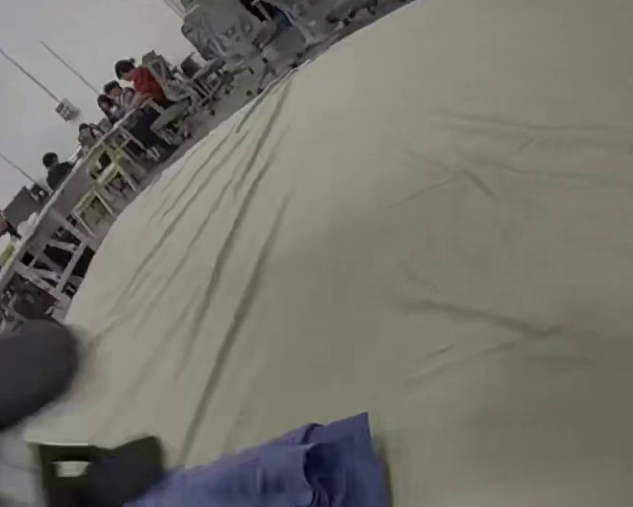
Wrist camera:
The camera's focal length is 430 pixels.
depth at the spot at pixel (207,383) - 488 mm.
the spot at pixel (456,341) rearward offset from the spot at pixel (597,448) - 117 mm.
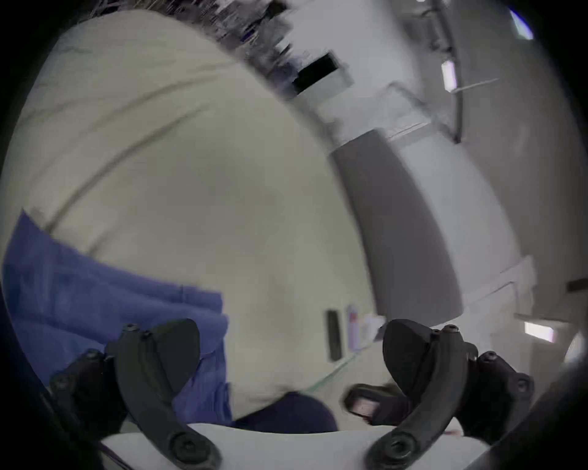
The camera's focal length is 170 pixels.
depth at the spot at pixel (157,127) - 252 mm.
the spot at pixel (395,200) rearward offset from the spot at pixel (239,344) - 723 mm.
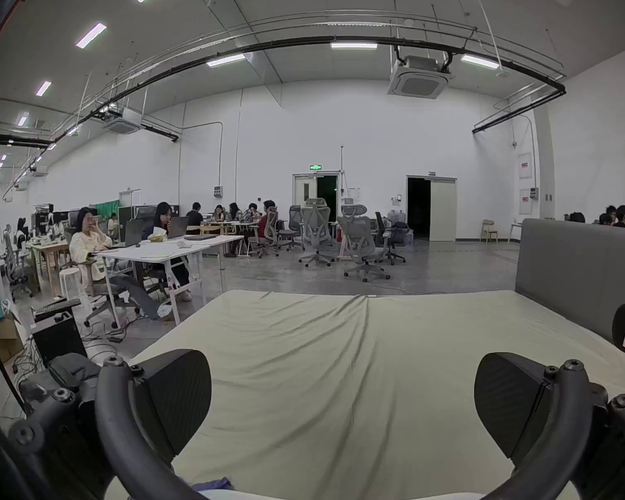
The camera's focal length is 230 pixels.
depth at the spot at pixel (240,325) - 1039 mm.
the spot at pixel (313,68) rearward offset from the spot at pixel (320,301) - 3915 mm.
